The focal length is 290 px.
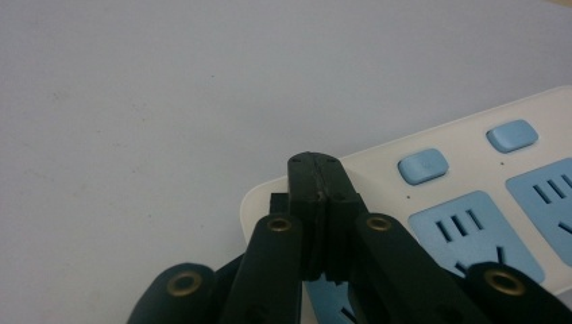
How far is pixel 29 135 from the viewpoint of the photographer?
0.544 feet

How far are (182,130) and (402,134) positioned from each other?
4.79 inches

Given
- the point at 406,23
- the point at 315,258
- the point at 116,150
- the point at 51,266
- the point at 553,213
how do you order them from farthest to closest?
the point at 406,23 > the point at 116,150 > the point at 51,266 > the point at 553,213 > the point at 315,258

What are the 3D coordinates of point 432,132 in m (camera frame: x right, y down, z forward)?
(0.062, -0.012, 0.124)

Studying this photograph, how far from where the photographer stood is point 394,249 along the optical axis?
0.062m

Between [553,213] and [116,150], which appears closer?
[553,213]

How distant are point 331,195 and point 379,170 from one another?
0.155 ft

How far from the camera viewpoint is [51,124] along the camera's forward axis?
16.9cm

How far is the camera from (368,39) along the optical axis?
0.643ft

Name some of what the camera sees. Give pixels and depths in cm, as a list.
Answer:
- white power strip [472, 196]: 10.9 cm

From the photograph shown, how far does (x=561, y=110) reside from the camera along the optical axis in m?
0.126

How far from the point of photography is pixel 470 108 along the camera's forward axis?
0.545 ft

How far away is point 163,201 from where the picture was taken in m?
0.144

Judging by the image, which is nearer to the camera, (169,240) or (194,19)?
(169,240)

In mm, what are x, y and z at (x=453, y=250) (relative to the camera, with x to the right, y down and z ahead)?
(58, 31, 101)

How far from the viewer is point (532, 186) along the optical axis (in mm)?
110

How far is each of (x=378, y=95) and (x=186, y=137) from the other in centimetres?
11.3

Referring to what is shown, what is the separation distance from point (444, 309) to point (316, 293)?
0.131 ft
